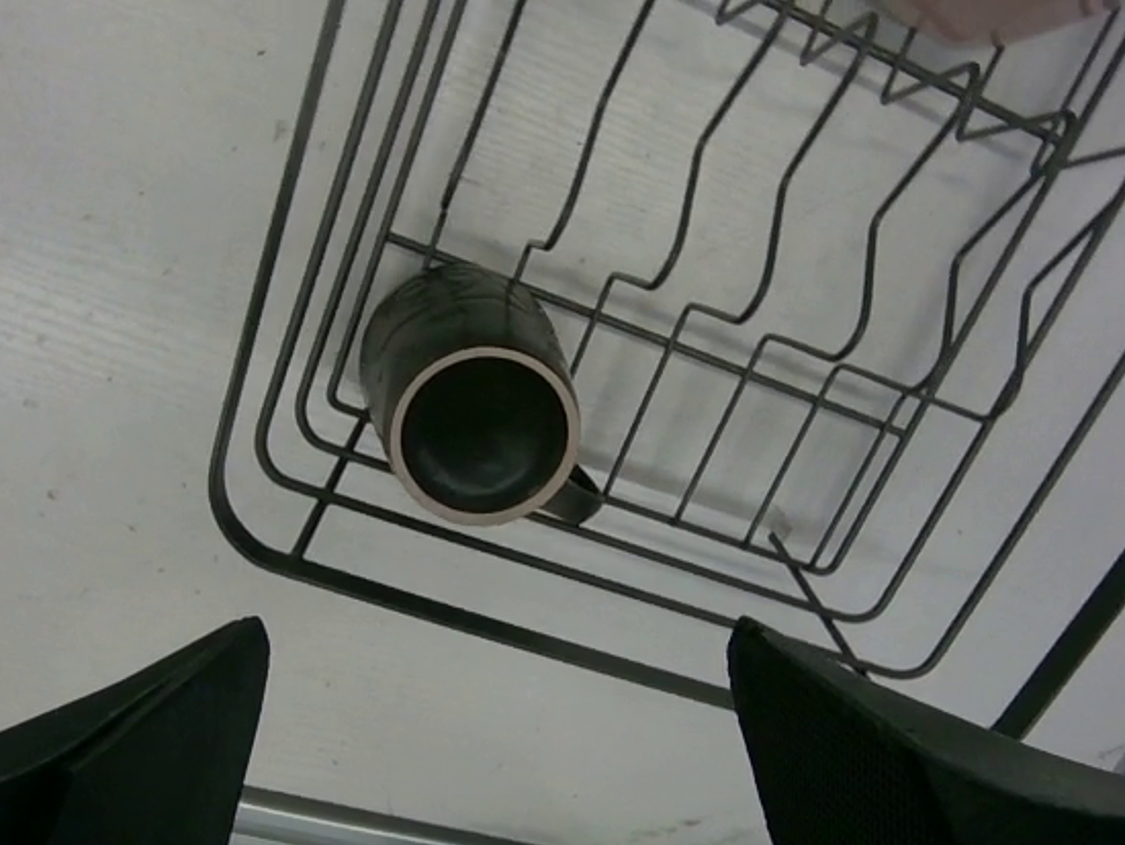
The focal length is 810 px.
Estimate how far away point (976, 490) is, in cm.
34.5
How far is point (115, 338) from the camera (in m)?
0.290
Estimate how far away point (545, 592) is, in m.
0.344
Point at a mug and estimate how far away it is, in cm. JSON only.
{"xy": [465, 375], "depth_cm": 20.4}
